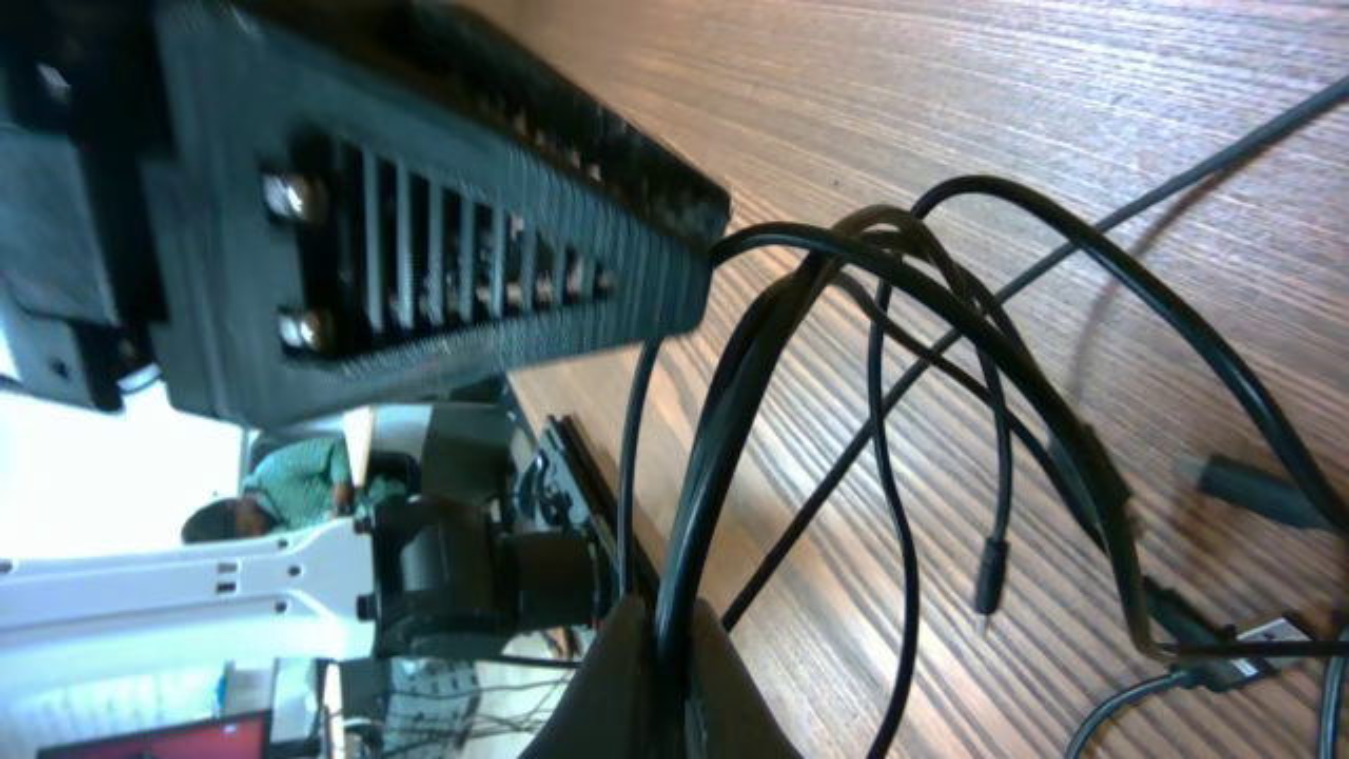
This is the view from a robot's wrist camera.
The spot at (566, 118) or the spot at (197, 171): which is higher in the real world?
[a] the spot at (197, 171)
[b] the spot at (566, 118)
a
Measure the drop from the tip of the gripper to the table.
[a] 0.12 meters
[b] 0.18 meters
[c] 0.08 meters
b
